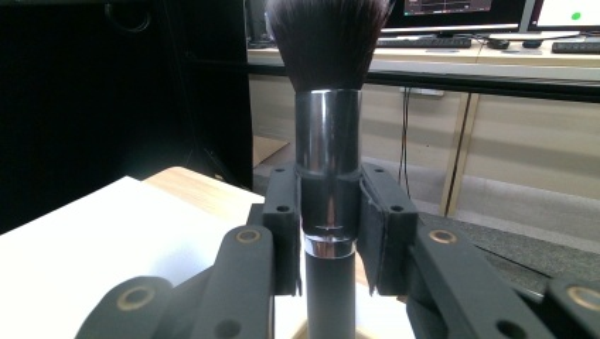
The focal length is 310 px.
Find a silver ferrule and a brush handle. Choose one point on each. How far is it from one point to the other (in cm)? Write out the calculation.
Silver ferrule: at (327, 109), depth ≈ 8.9 cm
Brush handle: at (330, 271), depth ≈ 9.9 cm
Gap in the image plane ≈ 5.1 cm
Depth gap = 9.9 − 8.9 = 1.0 cm
Straight-line distance = √(gap in the image plane² + depth gap²) = √(5.1² + 1.0²) = 5.2 cm
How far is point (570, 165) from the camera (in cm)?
110.7
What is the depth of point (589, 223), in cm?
119.9
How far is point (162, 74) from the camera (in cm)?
146.9
